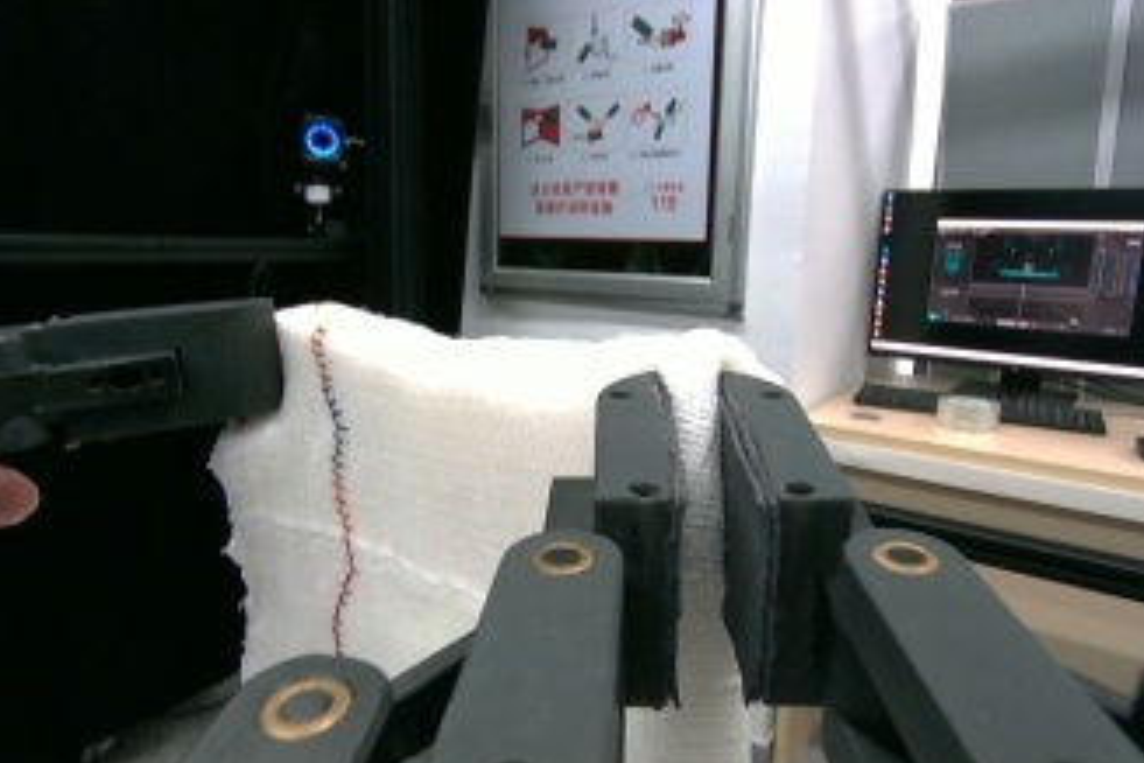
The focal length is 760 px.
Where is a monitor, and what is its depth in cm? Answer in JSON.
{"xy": [1040, 285], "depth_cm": 147.2}
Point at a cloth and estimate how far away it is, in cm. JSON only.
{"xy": [386, 481], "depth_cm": 16.2}
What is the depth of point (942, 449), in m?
1.23
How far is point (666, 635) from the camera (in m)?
0.08
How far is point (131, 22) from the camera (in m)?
1.15
